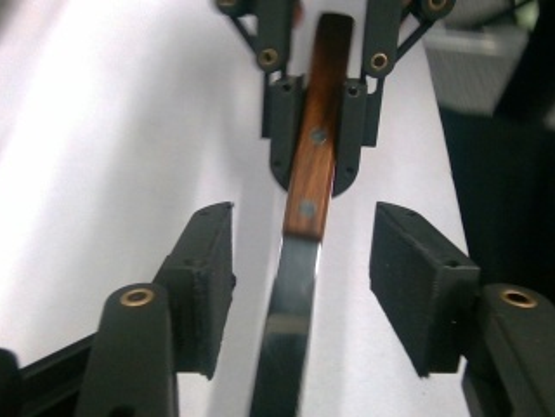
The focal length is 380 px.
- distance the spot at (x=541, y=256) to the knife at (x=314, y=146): 194 millimeters
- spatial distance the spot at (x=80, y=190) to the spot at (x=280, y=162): 108 millimeters
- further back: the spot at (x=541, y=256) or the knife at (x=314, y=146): the spot at (x=541, y=256)
